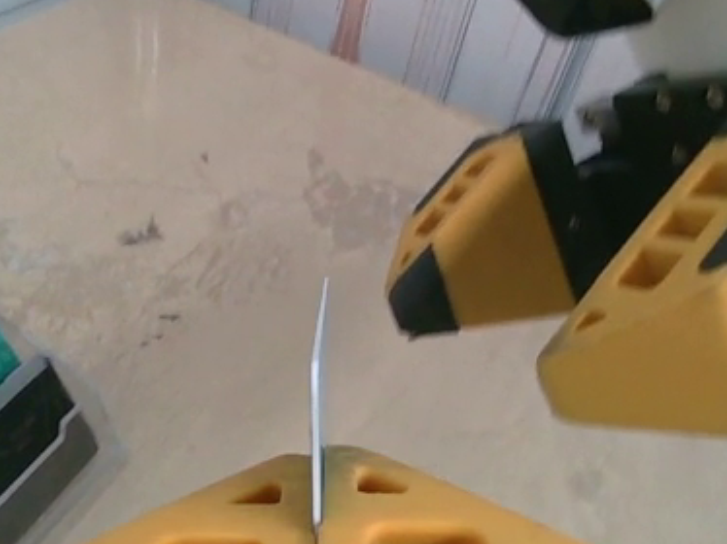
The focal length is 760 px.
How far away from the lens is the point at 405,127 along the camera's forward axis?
66.0 cm

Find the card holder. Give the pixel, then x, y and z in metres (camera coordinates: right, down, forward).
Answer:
(78, 461), at (-0.137, 0.091, 0.364)

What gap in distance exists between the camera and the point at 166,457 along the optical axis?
1.278ft

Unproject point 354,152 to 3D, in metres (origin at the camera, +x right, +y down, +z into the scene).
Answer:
(-0.008, -0.098, 0.616)

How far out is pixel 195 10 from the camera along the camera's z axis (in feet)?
2.428

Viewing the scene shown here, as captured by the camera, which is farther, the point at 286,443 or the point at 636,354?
the point at 286,443

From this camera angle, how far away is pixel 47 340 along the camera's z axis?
42.1cm

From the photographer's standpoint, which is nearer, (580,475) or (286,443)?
(286,443)

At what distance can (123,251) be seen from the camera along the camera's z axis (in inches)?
19.06

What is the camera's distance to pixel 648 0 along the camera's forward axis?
0.579 feet

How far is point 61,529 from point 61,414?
52 mm

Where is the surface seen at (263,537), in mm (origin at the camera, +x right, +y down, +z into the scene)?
(-9, 25, 72)

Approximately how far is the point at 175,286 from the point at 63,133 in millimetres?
180

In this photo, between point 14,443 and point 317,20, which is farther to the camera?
point 317,20

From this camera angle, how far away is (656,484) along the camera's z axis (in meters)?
0.446

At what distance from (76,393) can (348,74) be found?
0.441m

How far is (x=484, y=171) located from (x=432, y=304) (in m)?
0.043

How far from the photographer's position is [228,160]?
0.575 metres
